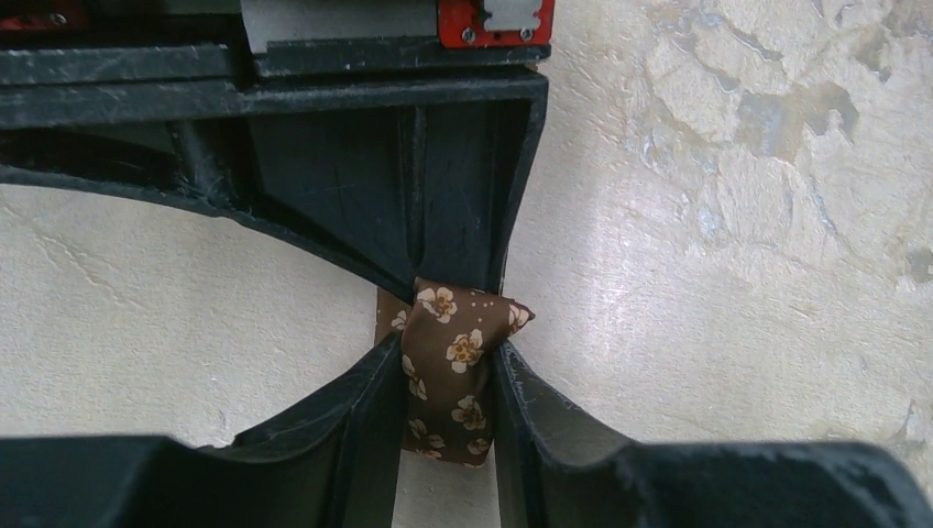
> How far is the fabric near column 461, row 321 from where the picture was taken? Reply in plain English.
Roughly 12.3 cm.
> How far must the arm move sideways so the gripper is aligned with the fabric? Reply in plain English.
That's 0.4 cm right.
